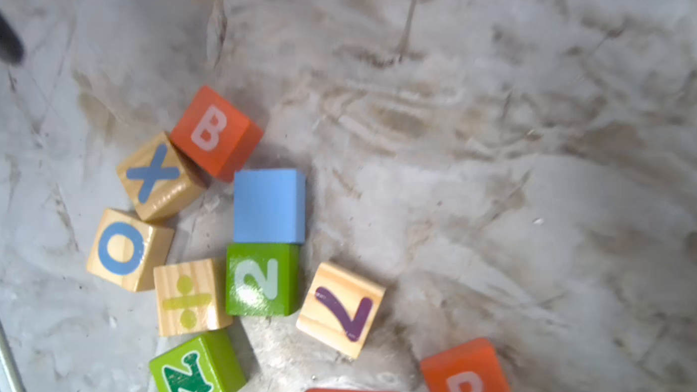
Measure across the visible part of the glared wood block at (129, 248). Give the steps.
Actual size ~ 3.0 cm
Endpoints: (117, 284), (139, 220)
Size in the image = sqrt((139 - 117)**2 + (284 - 220)**2) = 68 px
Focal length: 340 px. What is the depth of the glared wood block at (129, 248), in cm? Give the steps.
Depth = focal length * actual size / size in the image = 340 * 3.0 / 68 = 15.0 cm
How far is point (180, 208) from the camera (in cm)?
16.6
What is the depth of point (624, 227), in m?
0.140
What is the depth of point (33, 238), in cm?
18.2
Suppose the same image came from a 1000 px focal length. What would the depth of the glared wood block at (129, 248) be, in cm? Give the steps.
Depth = focal length * actual size / size in the image = 1000 * 3.0 / 68 = 44.1 cm
